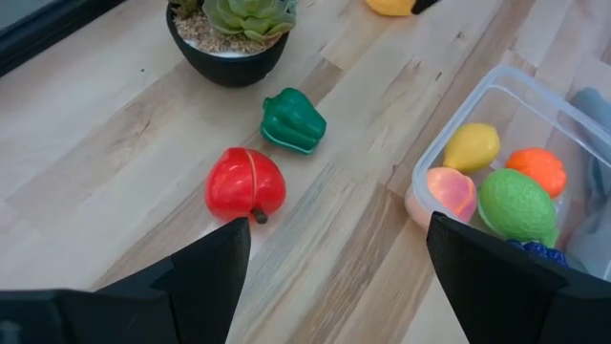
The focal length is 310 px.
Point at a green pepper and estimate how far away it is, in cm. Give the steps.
Location: (293, 124)
Endpoints: (264, 109), (324, 130)
Size in the image = √((324 − 264)² + (130 − 109)²) = 64 px
Actual size ≈ 5.4 cm
Distance = focal length × actual size / size in the image = 310 × 5.4 / 64 = 26.2 cm
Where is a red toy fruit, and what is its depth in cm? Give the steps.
Location: (244, 192)
Endpoints: (205, 182), (285, 187)
Size in the image = √((285 − 205)² + (187 − 182)²) = 80 px
Actual size ≈ 5.7 cm
Distance = focal length × actual size / size in the image = 310 × 5.7 / 80 = 22.1 cm
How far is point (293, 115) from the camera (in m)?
0.251
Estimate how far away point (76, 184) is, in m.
0.243
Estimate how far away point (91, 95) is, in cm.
27.3
